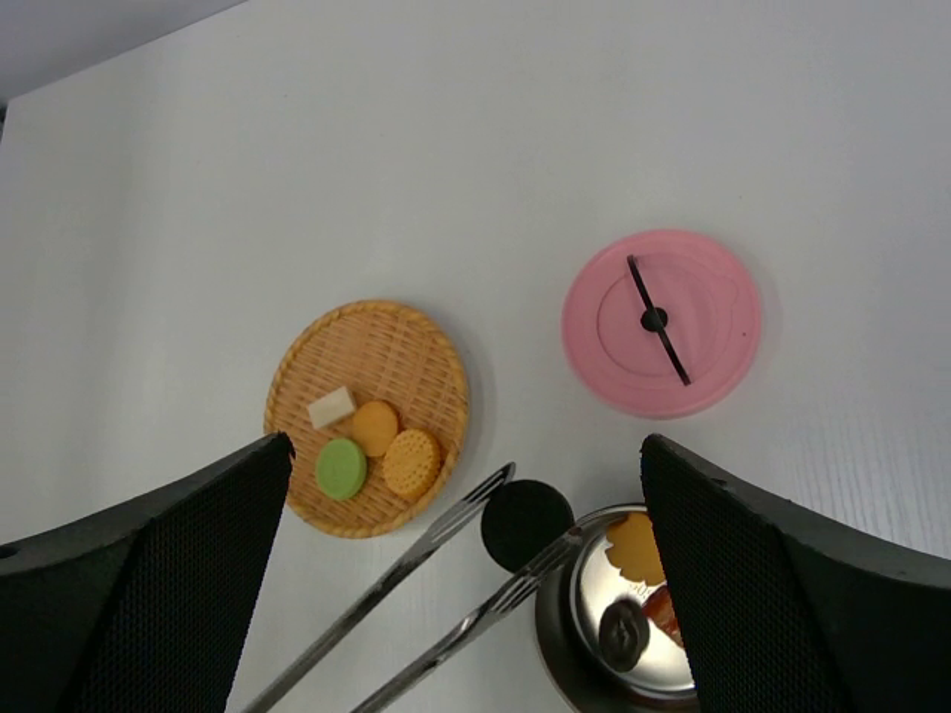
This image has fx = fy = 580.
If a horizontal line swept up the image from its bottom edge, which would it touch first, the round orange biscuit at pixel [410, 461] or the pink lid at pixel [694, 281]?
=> the round orange biscuit
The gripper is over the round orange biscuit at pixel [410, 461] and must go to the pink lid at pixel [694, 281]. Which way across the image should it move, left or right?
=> right
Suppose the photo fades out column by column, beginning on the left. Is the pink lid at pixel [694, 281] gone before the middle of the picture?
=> no
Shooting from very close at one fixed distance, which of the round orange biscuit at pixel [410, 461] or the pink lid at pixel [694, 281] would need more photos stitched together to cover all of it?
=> the pink lid
